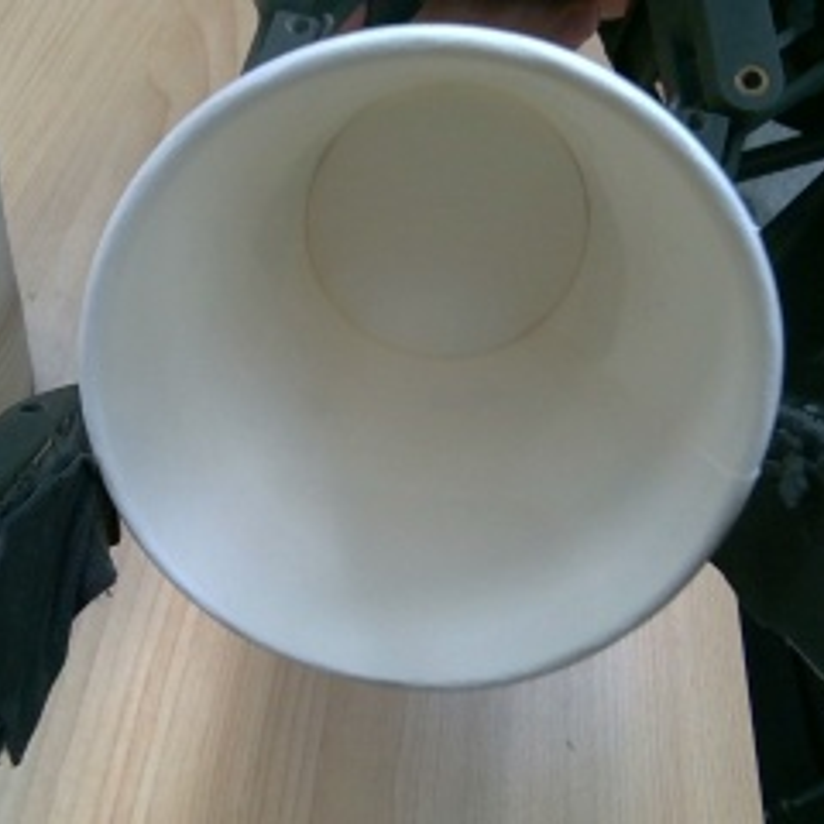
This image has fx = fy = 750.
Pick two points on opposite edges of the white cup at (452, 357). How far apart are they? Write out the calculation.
Physical size: about 6.8 cm
Endpoints: (84, 357), (777, 357)
Apparent size = 777 - 84 = 693 px
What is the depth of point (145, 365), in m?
0.083
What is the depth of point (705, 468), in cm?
7.9
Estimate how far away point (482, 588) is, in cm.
9.3
